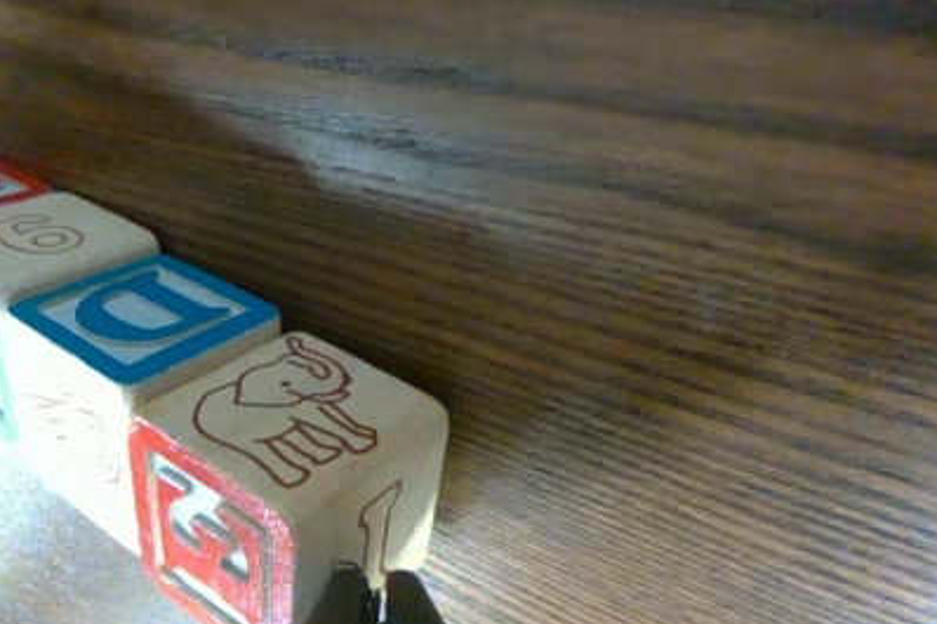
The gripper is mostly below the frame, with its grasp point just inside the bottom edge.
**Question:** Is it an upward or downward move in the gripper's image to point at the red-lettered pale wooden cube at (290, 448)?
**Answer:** Up.

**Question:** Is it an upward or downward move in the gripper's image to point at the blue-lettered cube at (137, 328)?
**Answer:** Up.

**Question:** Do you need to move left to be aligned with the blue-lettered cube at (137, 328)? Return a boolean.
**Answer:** True

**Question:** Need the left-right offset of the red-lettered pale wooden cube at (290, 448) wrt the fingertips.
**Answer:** Left 0.01 meters.

